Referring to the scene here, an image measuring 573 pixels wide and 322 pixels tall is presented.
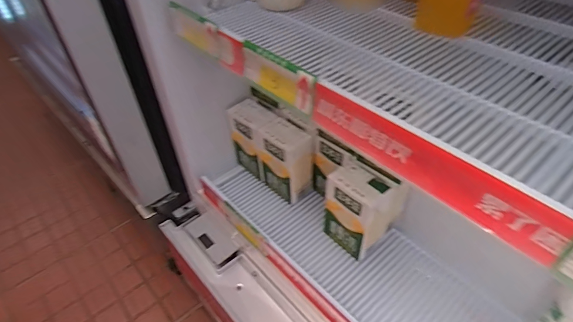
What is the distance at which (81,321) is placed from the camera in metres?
0.717

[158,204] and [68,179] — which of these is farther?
[68,179]

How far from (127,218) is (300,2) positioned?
0.667 metres

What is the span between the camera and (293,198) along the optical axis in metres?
0.521

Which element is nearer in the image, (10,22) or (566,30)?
(566,30)

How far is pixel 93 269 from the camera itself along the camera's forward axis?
0.791 meters

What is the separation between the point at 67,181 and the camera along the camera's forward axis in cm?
102.1

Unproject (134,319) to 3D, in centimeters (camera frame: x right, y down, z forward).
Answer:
(-28.8, 30.1, 70.2)

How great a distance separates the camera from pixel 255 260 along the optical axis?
0.563m

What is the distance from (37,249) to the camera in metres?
0.848

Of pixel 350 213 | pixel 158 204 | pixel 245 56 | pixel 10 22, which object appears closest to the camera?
pixel 245 56

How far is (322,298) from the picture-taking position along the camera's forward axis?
0.419 m

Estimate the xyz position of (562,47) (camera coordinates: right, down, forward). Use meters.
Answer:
(0.271, -0.112, 0.364)

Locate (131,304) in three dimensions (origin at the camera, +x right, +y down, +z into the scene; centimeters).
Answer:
(-30.4, 28.2, 72.7)

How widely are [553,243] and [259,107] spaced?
399 millimetres

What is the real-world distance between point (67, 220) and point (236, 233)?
549mm

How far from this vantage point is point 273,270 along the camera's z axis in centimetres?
54.4

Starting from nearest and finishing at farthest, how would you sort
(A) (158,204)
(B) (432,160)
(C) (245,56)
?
(B) (432,160) → (C) (245,56) → (A) (158,204)

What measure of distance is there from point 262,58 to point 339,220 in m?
0.231

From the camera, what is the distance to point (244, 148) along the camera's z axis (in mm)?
551

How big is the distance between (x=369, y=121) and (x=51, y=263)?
82.8 centimetres

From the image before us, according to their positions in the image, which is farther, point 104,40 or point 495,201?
point 104,40

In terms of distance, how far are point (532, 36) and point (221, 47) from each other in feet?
1.009
